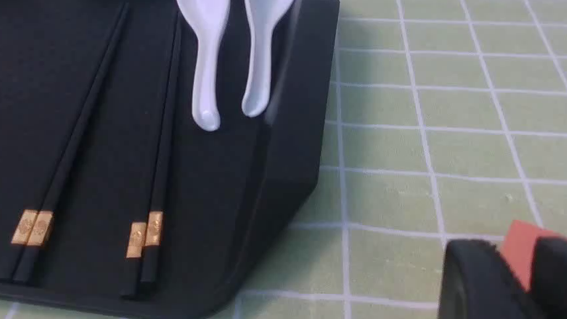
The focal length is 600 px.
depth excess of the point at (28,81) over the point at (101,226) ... 0.078 m
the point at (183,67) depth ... 0.388 m
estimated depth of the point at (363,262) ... 0.288 m
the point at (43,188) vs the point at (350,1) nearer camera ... the point at (43,188)
